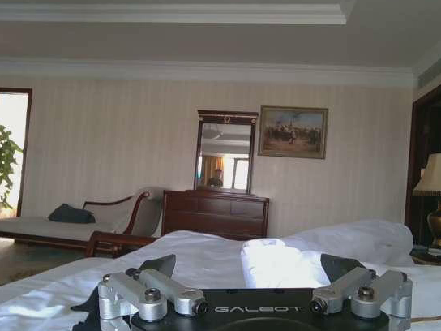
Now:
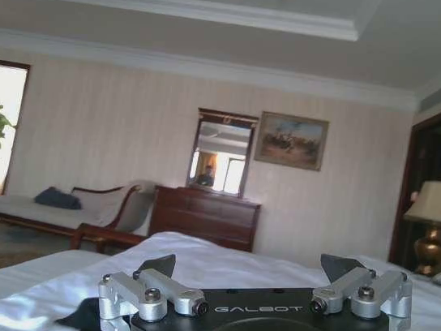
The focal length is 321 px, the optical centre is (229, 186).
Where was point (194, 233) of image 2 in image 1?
[207, 233]
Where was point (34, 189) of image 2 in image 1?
[47, 208]
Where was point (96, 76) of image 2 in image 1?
[95, 92]
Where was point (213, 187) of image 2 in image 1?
[221, 187]
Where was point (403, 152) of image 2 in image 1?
[406, 130]
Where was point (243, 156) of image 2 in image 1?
[248, 155]
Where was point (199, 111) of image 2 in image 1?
[199, 113]
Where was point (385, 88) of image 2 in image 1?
[381, 68]
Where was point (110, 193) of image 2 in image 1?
[121, 203]
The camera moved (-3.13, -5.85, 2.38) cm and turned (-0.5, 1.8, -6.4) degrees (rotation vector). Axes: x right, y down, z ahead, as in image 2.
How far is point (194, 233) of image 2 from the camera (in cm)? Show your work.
Same point in image 1: (207, 233)
Lens distortion: small
Without the rotation = (207, 233) rotated by (0.5, -1.8, 6.4) degrees = (192, 227)
Parallax in y = 227 - 233 = -6 px, too small to triangulate
Depth by eye ≈ 329.6 cm
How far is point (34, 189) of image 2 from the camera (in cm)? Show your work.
Same point in image 1: (47, 208)
Lens distortion: small
Without the rotation = (47, 208) rotated by (0.5, -1.8, 6.4) degrees = (32, 184)
Parallax in y = 184 - 189 = -5 px, too small to triangulate
Depth by eye ≈ 388.9 cm
